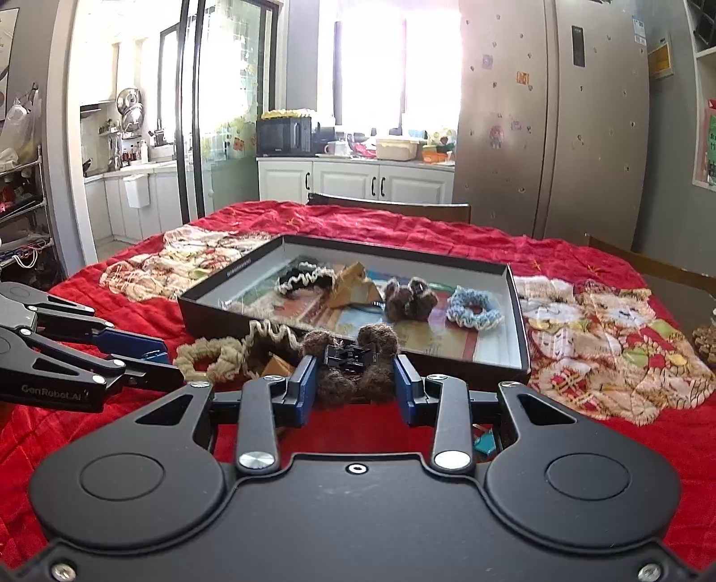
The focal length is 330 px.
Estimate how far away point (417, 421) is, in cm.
9.6
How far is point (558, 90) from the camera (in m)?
1.044
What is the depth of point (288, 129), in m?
2.009
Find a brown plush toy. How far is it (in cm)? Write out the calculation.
Pixel: (414, 301)
Endpoints: (385, 300), (437, 298)
Apparent span = √((437 - 385)² + (300 - 298)²) = 52 px
True span ≈ 5.2 cm
Distance from the camera = focal length · true span / apparent span = 330 · 5.2 / 52 = 33.0 cm
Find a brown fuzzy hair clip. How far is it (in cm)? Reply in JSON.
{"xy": [336, 387], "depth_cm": 12.9}
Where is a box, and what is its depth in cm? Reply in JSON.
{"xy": [219, 320], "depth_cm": 28.3}
